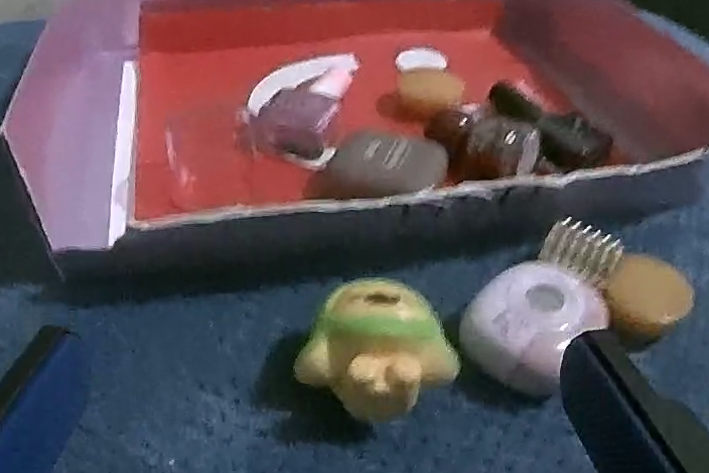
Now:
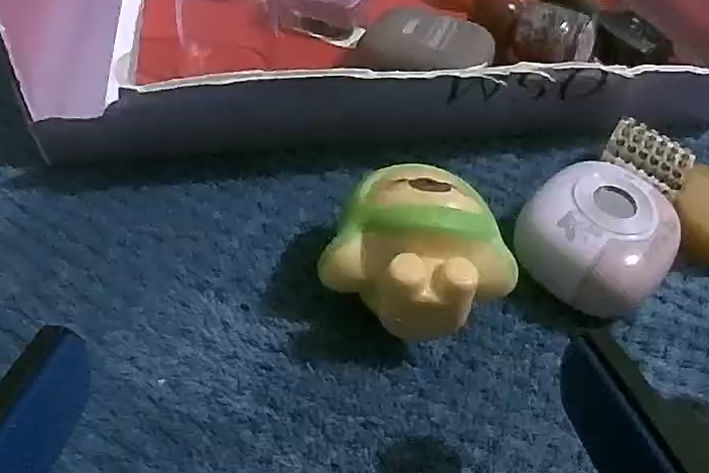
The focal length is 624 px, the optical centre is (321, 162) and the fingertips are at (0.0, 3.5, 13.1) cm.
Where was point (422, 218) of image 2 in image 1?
[374, 328]
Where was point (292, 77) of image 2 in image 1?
[267, 213]
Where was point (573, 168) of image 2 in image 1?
[510, 271]
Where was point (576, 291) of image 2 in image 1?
[511, 376]
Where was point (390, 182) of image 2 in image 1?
[349, 296]
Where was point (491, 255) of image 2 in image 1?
[435, 352]
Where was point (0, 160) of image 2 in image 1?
[22, 278]
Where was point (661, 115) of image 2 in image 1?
[600, 209]
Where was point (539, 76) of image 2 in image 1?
[477, 195]
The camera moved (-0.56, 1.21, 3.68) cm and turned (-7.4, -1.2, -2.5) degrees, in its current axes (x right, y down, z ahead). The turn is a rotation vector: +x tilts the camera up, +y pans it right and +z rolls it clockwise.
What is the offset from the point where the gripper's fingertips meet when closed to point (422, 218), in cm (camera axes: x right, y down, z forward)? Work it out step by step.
Match in image 1: (374, 328)
Lens distortion: small
Without the rotation = (374, 328) rotated by (7.4, 1.2, 2.5) degrees = (380, 247)
Disparity in x = 380 - 422 = -42 px
Pixels from centre = 380 - 321 = 59 px
Depth = (focal length × move right - pixels from centre × move ahead) / disparity = (624 × (-0.56) - 59 × 3.68) / (-42) = (-349.44 - 217.12) / (-42) = -566.56 / (-42) = 13.5 cm
Right of the camera = (x - centre x) × depth / focal length = (422 - 321) × 13.5 / 624 = 2.2 cm
Down from the camera = (y - centre y) × depth / focal length = (218 - 162) × 13.5 / 624 = 1.2 cm
From the fingertips = (right, down, depth) - fingertips = (2.2, 1.2, 13.5) - (0.0, 3.5, 13.1) = (2.2, -2.3, 0.4) cm
Between the fingers? no
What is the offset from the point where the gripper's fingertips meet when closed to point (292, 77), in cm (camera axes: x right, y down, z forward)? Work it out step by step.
Match in image 1: (267, 213)
Lens distortion: small
Without the rotation = (267, 213) rotated by (7.4, 1.2, 2.5) degrees = (280, 130)
Disparity in y = 130 - 77 = 53 px
Pixels from centre = 130 - 162 = -32 px
Depth = (focal length × move down - pixels from centre × move ahead) / disparity = (624 × 1.21 - (-32) × 3.68) / 53 = (755.04 - (-117.76)) / 53 = 872.8 / 53 = 16.5 cm
Right of the camera = (x - centre x) × depth / focal length = (292 - 321) × 16.5 / 624 = -0.8 cm
Down from the camera = (y - centre y) × depth / focal length = (77 - 162) × 16.5 / 624 = -2.2 cm
From the fingertips = (right, down, depth) - fingertips = (-0.8, -2.2, 16.5) - (0.0, 3.5, 13.1) = (-0.8, -5.7, 3.4) cm
Between the fingers? no
